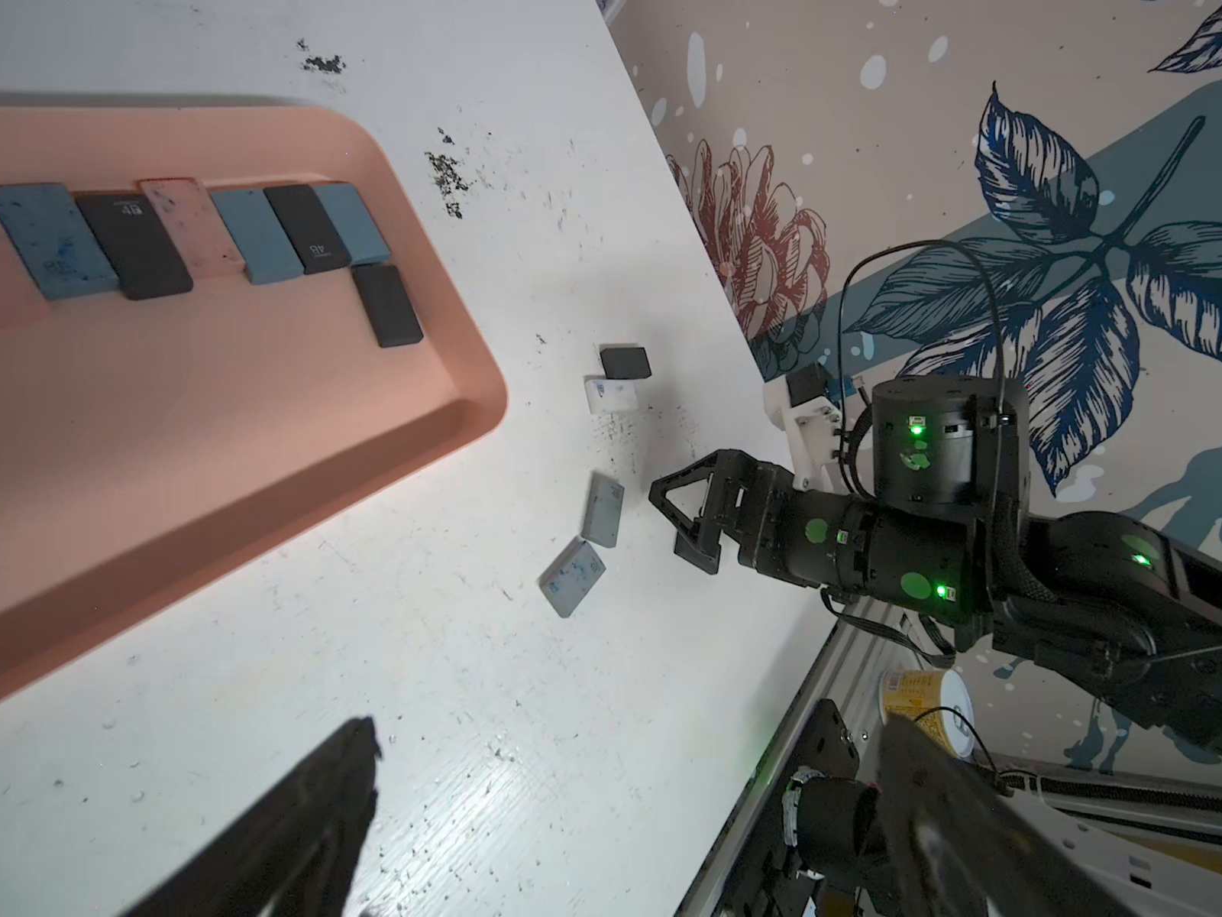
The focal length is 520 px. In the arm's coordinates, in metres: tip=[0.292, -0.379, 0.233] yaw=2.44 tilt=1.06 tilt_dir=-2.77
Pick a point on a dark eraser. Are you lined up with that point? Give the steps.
Dark eraser: pixel (379, 281)
Spot straight below the gripper: (330, 706)
Offset right in the picture ≈ -0.020 m, after correcting for the viewing angle (in raw pixels, the point is right of the landing spot)
Offset up in the picture ≈ 0.215 m
Picture right, in the arm's axes = (cos(yaw), sin(yaw)) = (cos(2.44), sin(2.44)) = (-0.764, 0.645)
Picture up, in the arm's axes = (-sin(yaw), cos(yaw)) = (-0.645, -0.764)
Move = offset right × picture right + offset up × picture up = -0.020 × (-0.764, 0.645) + 0.215 × (-0.645, -0.764) = (-0.123, -0.177) m
Target = tip + move = (0.292, -0.379) + (-0.123, -0.177) = (0.169, -0.556) m
Distance to move = √((-0.123)² + (-0.177)²) = 0.216 m
Lined up (within 0.02 m)? 0.216 ≥ 0.02, so no
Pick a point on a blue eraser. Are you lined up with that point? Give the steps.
Blue eraser: pixel (39, 215)
Spot straight below the gripper: (330, 706)
Offset right in the picture ≈ -0.151 m
Offset up in the picture ≈ 0.179 m
Picture right, in the arm's axes = (cos(yaw), sin(yaw)) = (cos(2.44), sin(2.44)) = (-0.764, 0.645)
Picture up, in the arm's axes = (-sin(yaw), cos(yaw)) = (-0.645, -0.764)
Move = offset right × picture right + offset up × picture up = -0.151 × (-0.764, 0.645) + 0.179 × (-0.645, -0.764) = (0.000, -0.234) m
Target = tip + move = (0.292, -0.379) + (0.000, -0.234) = (0.292, -0.613) m
Distance to move = √(0.000² + (-0.234)²) = 0.234 m
Lined up (within 0.02 m)? 0.234 ≥ 0.02, so no
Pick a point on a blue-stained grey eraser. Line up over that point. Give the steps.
Blue-stained grey eraser: pixel (344, 205)
Spot straight below the gripper: (330, 706)
Offset right in the picture ≈ -0.048 m, after correcting for the viewing angle (in raw pixels, the point is right of the landing spot)
Offset up in the picture ≈ 0.252 m
Picture right, in the arm's axes = (cos(yaw), sin(yaw)) = (cos(2.44), sin(2.44)) = (-0.764, 0.645)
Picture up, in the arm's axes = (-sin(yaw), cos(yaw)) = (-0.645, -0.764)
Move = offset right × picture right + offset up × picture up = -0.048 × (-0.764, 0.645) + 0.252 × (-0.645, -0.764) = (-0.126, -0.223) m
Target = tip + move = (0.292, -0.379) + (-0.126, -0.223) = (0.166, -0.602) m
Distance to move = √((-0.126)² + (-0.223)²) = 0.256 m
Lined up before the move (within 0.02 m)? 0.256 ≥ 0.02, so no
